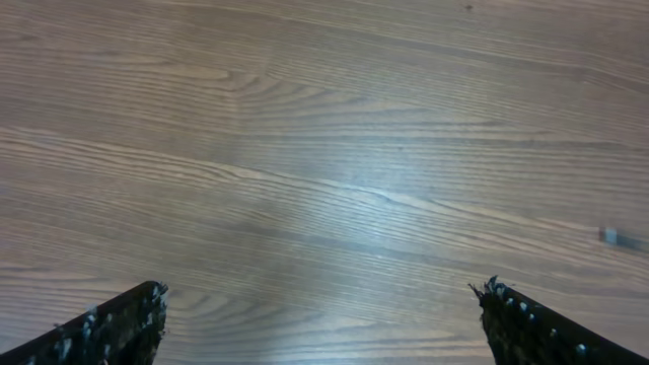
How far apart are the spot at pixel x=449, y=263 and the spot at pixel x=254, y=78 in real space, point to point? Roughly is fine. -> approx. 35 cm
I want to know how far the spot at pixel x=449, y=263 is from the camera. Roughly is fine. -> approx. 42 cm
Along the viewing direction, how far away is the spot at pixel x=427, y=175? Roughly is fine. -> approx. 43 cm
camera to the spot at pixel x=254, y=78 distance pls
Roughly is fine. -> approx. 44 cm
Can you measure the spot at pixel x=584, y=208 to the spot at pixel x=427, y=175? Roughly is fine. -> approx. 22 cm
